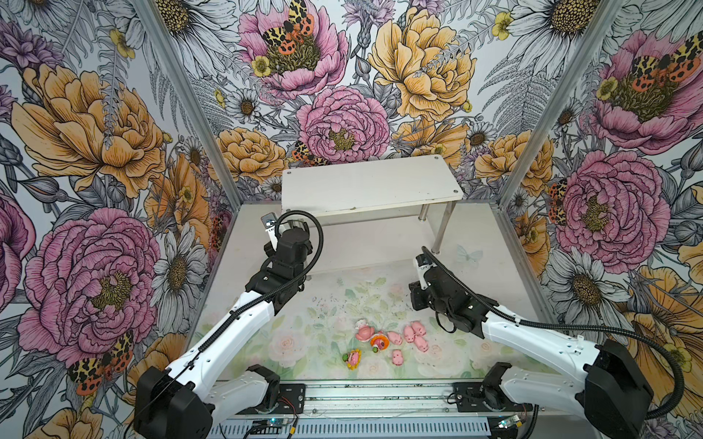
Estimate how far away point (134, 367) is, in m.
0.69
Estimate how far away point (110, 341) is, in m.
0.63
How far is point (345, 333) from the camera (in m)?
0.86
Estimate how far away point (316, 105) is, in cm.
93.7
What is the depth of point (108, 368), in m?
0.62
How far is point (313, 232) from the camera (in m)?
1.04
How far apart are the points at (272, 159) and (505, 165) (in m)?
0.94
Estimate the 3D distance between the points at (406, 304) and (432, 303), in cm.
24.4
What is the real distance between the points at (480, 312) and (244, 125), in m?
0.94
